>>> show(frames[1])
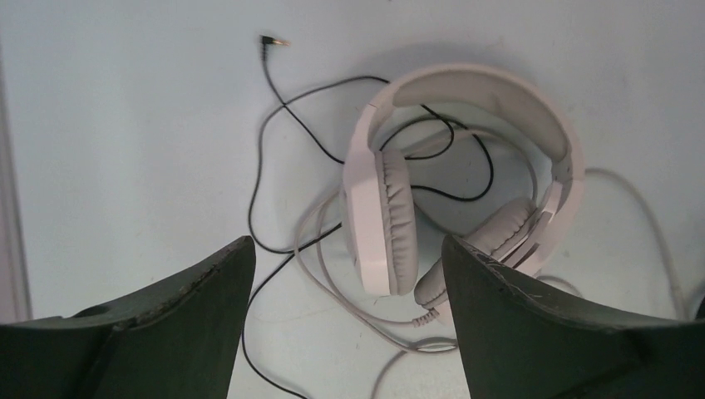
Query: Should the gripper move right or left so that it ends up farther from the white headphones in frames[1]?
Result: left
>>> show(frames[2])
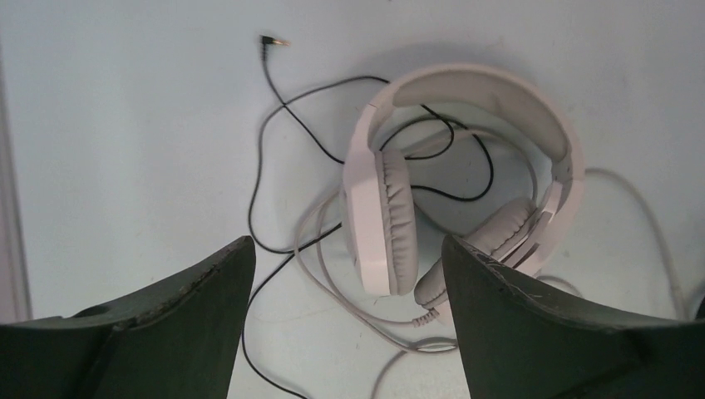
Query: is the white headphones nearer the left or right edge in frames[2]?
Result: right
